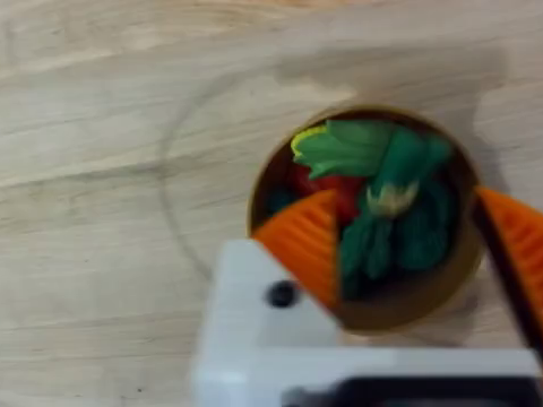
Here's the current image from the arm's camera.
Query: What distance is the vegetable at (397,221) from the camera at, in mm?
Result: Around 250 millimetres.
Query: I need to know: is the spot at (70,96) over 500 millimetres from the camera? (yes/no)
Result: No.
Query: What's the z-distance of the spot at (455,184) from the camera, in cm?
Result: The spot at (455,184) sits about 24.5 centimetres away.
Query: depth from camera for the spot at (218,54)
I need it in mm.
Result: Estimated at 329 millimetres.
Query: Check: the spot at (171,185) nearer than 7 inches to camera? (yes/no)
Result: No.
